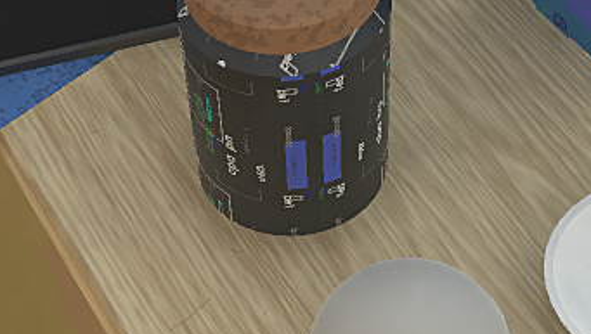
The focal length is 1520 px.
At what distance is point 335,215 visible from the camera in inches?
20.90

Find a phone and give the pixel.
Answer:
[14,6]

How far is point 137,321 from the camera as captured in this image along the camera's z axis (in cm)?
52.0

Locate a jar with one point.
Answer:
(286,59)

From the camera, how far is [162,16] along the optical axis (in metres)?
0.602

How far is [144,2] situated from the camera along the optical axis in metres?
0.607

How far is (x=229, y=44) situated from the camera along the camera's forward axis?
47.0cm

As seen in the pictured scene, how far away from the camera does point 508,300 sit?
52.1cm
